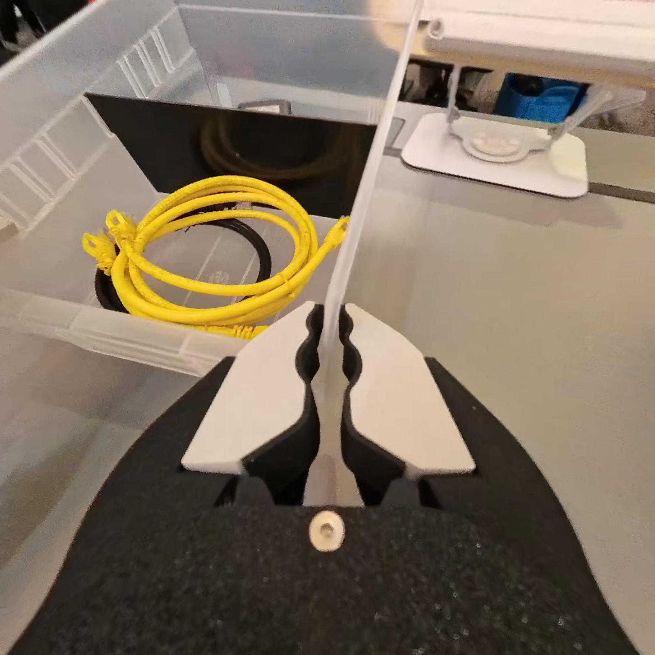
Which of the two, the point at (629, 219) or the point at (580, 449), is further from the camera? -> point at (629, 219)
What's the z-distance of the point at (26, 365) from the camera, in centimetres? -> 23.2
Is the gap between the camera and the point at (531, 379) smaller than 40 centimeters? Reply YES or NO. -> YES.
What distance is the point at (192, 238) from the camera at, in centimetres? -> 25.8
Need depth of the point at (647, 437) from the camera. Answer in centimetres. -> 19.3
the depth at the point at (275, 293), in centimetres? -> 16.0
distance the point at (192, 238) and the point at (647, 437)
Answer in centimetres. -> 37.5
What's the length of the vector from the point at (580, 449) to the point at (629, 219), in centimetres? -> 29.0
